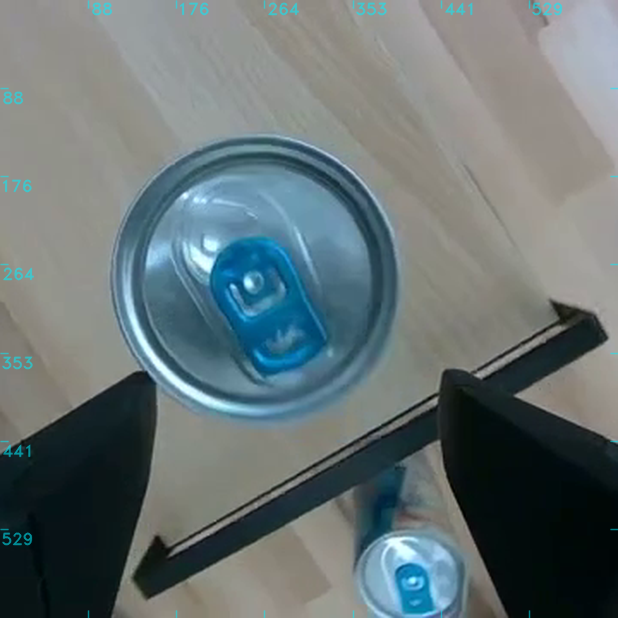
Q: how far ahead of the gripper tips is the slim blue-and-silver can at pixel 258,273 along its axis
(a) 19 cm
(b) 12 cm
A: (b) 12 cm
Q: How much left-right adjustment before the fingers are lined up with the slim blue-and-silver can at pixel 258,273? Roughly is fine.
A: 1 cm to the left
